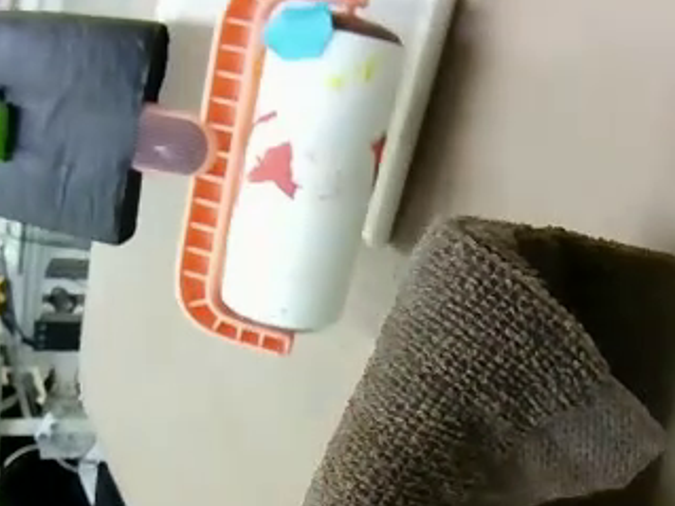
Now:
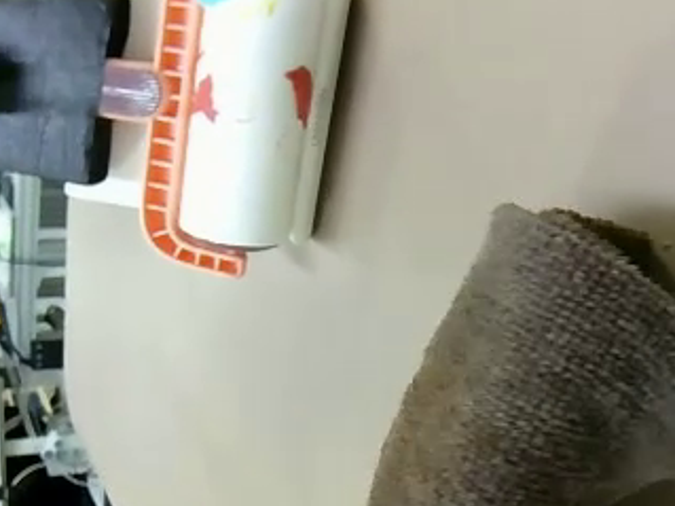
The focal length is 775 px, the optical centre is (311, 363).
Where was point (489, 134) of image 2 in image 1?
[606, 165]
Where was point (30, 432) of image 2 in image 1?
[26, 413]
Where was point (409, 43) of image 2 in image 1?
[519, 60]
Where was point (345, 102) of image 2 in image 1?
[439, 114]
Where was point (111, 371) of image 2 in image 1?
[135, 364]
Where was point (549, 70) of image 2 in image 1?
out of view
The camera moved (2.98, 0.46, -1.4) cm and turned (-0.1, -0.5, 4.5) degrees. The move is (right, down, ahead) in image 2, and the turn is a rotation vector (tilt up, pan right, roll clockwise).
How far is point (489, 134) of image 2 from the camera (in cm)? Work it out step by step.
Match in image 1: (606, 165)
Lens distortion: too large to triangulate
Estimated depth ≈ 22.8 cm
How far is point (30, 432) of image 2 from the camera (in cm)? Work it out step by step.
Match in image 1: (26, 413)
Lens distortion: too large to triangulate
Estimated depth ≈ 221.5 cm
